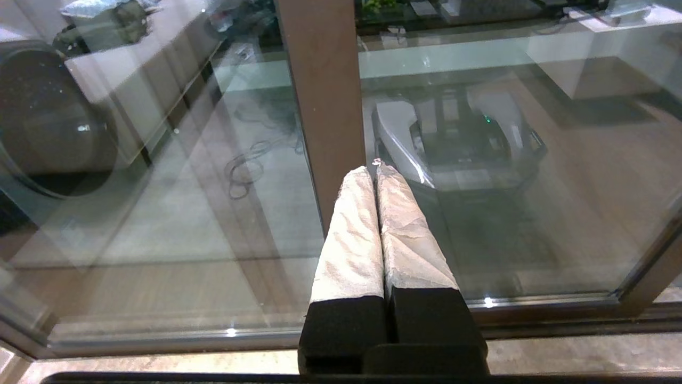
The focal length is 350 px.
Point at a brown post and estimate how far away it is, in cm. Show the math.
Location: (325, 96)
Edges: (299, 117), (362, 104)
Size in the image = √((362 - 299)² + (117 - 104)²) = 64 px
Actual size ≈ 8.7 cm
Depth = focal length · actual size / size in the image = 350 · 8.7 / 64 = 47.6 cm
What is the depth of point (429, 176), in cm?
62.0
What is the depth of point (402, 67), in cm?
47.2
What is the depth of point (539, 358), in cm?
94.1
